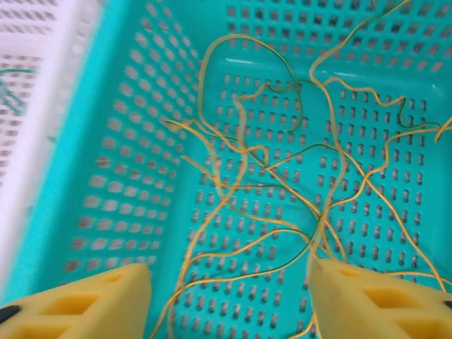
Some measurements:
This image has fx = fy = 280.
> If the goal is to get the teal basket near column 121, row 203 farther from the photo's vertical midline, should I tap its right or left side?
right
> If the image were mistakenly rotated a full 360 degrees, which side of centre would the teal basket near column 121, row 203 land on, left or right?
left
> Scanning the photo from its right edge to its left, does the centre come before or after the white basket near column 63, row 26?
before
